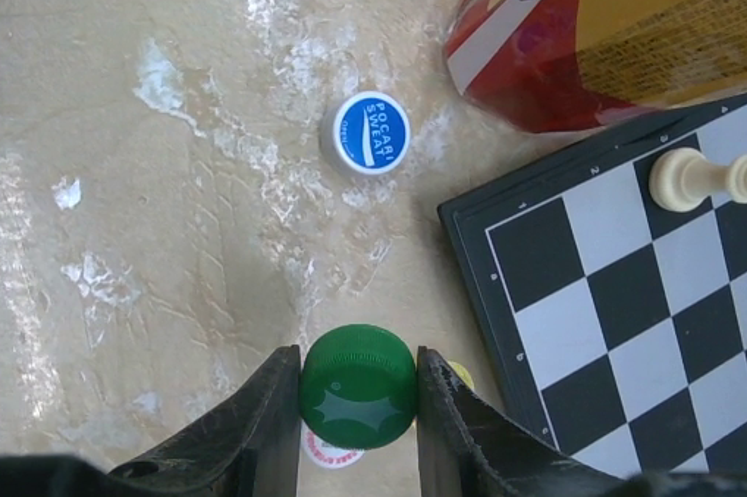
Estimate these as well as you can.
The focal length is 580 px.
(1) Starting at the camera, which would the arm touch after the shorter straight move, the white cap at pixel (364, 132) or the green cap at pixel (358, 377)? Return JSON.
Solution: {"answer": "the green cap"}
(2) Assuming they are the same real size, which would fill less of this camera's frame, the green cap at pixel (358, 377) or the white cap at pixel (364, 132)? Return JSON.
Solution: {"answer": "the white cap"}
